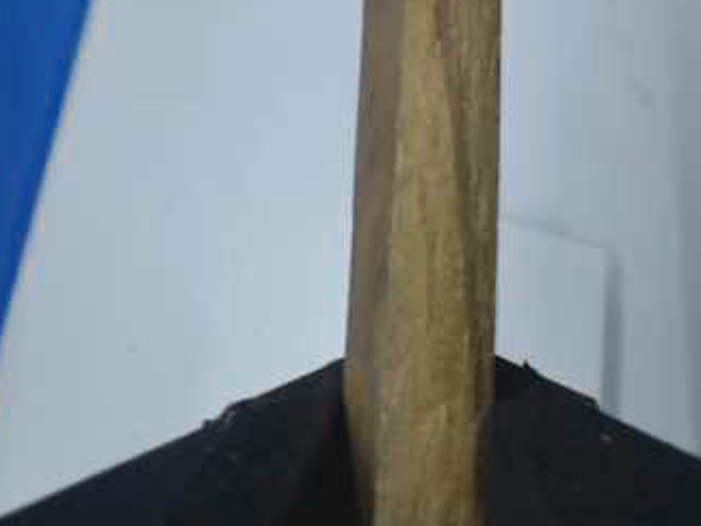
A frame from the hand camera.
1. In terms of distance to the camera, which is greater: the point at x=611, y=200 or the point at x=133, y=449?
the point at x=611, y=200
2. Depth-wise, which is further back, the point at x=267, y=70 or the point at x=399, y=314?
the point at x=267, y=70
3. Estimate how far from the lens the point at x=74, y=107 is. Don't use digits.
thirty-five centimetres
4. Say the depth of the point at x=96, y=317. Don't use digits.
thirty-two centimetres
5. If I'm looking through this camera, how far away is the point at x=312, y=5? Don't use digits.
thirty-nine centimetres
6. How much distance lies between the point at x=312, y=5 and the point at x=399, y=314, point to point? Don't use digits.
twenty-seven centimetres
